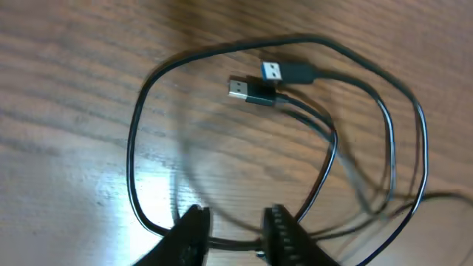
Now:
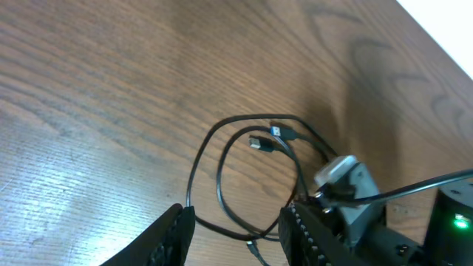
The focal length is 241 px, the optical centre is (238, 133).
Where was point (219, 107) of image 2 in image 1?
[149, 39]
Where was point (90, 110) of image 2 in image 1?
out of view
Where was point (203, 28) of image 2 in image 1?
out of view
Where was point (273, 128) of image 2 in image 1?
[266, 65]
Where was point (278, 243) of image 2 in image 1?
hidden
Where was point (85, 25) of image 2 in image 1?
out of view
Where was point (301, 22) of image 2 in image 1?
out of view
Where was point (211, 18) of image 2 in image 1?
out of view
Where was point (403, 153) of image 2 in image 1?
out of view
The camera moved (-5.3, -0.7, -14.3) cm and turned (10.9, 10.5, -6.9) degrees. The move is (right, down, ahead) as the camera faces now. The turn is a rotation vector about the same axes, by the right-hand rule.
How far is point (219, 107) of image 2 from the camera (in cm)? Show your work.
Match in image 1: (149, 39)
Lens distortion: small
Corrected for the turn = (149, 39) rotated by (-10.9, -10.5, 6.9) degrees = (112, 71)
Disparity in x = 112 - 219 = -107 px
Pixels from centre = 112 - 238 = -126 px
Depth = (focal length * move right - pixels from centre * move ahead) / disparity = (241 * (-5.3) - (-126) * (-14.3)) / (-107) = (-1277.3 - 1801.8) / (-107) = -3079.1 / (-107) = 28.8 cm
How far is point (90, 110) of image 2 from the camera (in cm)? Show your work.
Match in image 1: out of view, so can't triangulate
Depth ~ 23.5 cm
